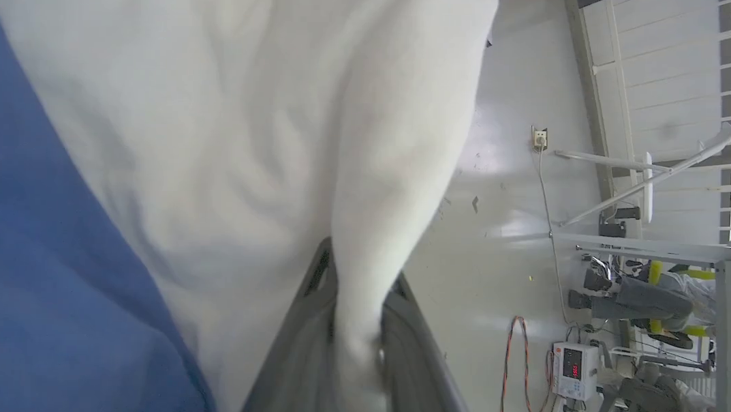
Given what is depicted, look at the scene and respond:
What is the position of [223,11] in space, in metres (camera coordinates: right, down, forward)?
(-0.053, -0.073, 0.124)

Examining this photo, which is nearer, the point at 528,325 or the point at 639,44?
the point at 528,325

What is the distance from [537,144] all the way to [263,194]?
2.010m

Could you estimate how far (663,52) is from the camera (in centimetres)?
236.9

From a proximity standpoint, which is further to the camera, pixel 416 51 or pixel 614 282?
pixel 614 282

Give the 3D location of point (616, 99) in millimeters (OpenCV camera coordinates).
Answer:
(1885, -800, 2628)

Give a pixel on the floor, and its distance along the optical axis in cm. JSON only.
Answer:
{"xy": [518, 245], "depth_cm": 160.8}

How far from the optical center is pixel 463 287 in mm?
1249

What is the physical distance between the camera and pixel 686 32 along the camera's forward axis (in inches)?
88.84

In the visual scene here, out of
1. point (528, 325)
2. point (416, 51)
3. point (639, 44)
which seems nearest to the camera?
point (416, 51)

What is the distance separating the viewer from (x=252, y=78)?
4.75 inches

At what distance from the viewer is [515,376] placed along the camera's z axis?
1514mm

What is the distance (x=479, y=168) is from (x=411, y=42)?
1.360 meters

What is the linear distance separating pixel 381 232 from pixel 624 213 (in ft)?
10.656

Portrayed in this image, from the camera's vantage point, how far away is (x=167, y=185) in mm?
112

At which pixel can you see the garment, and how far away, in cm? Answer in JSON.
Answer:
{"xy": [259, 129], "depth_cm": 11.6}

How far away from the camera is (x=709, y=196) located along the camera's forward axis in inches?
99.19

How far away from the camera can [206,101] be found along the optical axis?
4.77 inches

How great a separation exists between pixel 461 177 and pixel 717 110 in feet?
7.633
